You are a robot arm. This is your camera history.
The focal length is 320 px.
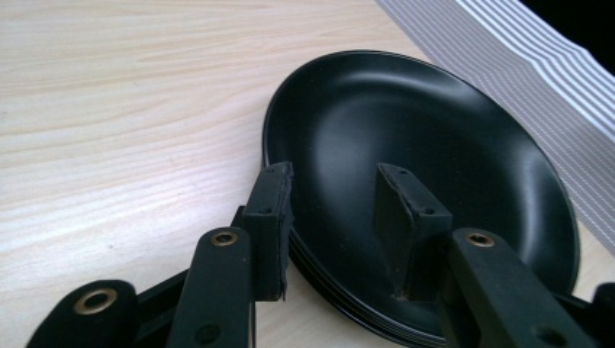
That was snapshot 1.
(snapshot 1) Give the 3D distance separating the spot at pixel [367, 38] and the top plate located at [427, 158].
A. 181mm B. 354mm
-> A
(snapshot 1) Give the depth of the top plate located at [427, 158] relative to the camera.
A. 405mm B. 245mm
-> B
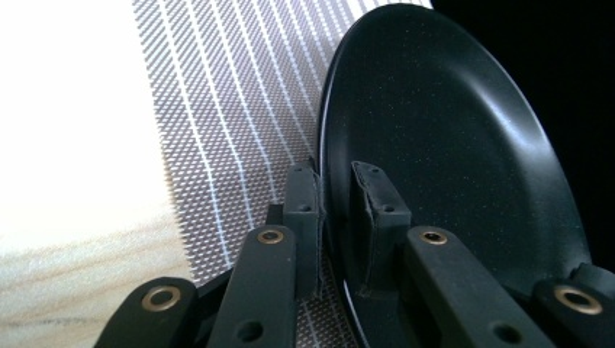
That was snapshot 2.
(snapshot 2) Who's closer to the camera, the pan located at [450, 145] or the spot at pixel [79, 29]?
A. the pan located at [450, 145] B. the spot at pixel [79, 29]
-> B
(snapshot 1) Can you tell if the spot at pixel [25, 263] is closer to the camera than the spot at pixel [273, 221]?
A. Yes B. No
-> B
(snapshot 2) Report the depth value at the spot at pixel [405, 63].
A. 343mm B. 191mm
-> B
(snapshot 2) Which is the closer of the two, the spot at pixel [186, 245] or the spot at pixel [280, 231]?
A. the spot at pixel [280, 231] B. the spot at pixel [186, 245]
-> A
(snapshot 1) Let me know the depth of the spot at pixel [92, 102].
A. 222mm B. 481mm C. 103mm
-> A
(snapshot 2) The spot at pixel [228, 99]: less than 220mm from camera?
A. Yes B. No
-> A
